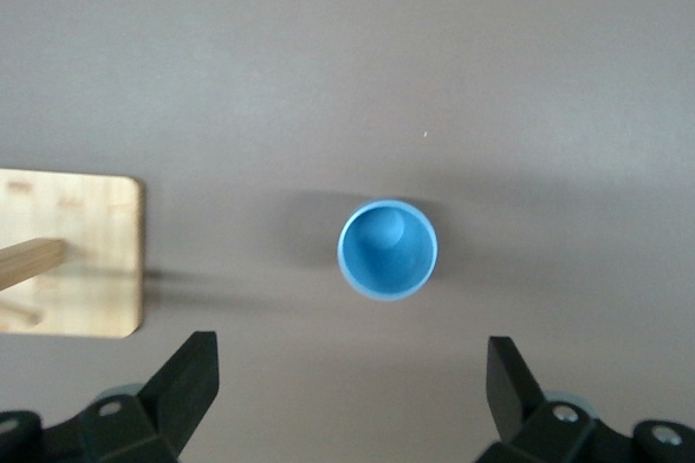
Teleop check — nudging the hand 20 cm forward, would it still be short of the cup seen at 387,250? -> yes
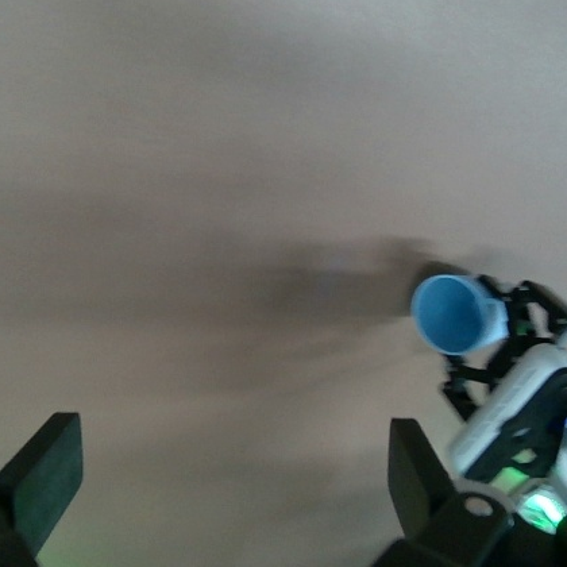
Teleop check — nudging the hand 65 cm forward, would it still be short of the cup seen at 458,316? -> no
